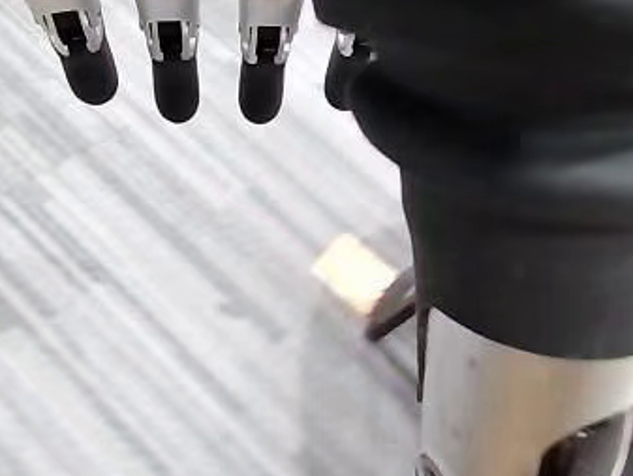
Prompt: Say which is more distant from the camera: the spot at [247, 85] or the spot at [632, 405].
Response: the spot at [247, 85]

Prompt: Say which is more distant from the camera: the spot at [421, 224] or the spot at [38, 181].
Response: the spot at [38, 181]

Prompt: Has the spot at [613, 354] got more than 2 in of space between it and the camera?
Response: yep

